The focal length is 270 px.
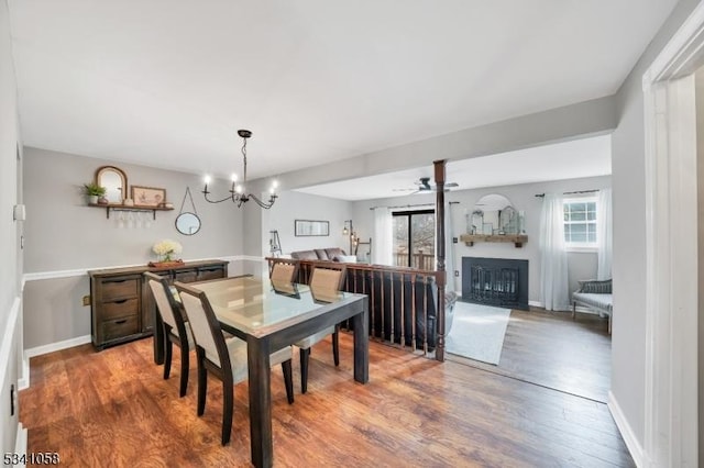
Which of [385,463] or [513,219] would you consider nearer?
[385,463]

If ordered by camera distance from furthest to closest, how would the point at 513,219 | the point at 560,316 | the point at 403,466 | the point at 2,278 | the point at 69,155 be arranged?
the point at 513,219, the point at 560,316, the point at 69,155, the point at 403,466, the point at 2,278

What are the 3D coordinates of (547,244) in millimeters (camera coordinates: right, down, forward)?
(3531, 189, 4863)

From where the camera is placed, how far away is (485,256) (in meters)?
5.55

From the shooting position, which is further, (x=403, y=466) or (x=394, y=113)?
(x=394, y=113)

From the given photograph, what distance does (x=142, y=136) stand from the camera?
2.69 m

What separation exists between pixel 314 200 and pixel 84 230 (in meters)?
4.11

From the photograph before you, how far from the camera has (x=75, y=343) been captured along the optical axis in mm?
3219

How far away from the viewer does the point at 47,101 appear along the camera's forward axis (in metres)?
2.00

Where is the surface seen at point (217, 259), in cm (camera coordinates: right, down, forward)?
(-225, 43, 449)

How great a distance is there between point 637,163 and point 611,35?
728 mm

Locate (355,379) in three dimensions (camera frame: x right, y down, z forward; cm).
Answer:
(3, 132, 244)

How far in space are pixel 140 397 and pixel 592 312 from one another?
6.30 metres

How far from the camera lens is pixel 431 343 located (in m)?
3.01

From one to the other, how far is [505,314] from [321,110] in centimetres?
442

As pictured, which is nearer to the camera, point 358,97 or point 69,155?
point 358,97

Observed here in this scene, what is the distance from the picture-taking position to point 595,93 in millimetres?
1957

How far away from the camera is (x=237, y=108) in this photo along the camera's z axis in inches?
83.4

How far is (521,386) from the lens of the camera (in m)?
2.36

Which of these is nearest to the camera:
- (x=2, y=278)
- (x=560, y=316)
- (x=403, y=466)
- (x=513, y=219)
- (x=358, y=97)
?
(x=2, y=278)

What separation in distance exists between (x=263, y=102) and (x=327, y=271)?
179 cm

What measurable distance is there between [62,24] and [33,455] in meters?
2.40

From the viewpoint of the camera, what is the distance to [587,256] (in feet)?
15.3
